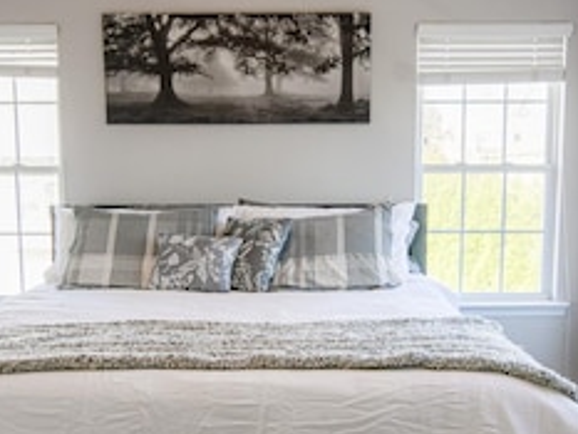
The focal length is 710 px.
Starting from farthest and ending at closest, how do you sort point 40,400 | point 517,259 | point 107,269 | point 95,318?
point 517,259 > point 107,269 > point 95,318 > point 40,400

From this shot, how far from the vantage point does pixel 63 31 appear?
3706 mm

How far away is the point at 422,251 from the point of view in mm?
3691

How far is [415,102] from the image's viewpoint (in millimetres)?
3740

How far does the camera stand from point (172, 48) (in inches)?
145

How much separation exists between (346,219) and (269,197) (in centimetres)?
60

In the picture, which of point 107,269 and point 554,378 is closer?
point 554,378

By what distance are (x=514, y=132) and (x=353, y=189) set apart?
0.93 meters

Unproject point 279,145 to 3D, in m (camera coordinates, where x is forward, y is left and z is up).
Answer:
(3.74, 0.05, 0.37)

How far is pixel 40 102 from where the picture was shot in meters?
3.81

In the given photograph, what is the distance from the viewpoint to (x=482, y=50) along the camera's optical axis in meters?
3.74

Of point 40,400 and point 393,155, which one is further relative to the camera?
point 393,155

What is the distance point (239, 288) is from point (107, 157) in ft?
3.85

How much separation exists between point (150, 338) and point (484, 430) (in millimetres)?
978

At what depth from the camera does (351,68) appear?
146 inches

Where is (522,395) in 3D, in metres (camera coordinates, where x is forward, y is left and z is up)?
(1.70, -0.57, -0.44)

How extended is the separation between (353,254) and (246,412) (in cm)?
160

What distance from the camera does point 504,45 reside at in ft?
12.2

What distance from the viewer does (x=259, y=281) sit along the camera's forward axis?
10.1ft

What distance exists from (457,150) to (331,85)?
0.78 meters

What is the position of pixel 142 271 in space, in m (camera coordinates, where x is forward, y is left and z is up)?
(3.23, 0.67, -0.26)

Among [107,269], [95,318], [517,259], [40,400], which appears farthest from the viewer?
[517,259]
